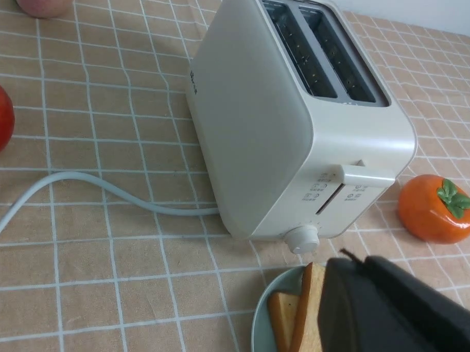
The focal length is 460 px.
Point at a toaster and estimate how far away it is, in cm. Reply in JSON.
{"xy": [304, 127], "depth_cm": 34.7}
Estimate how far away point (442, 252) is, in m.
0.57
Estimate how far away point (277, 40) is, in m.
0.39
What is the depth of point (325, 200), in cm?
39.0
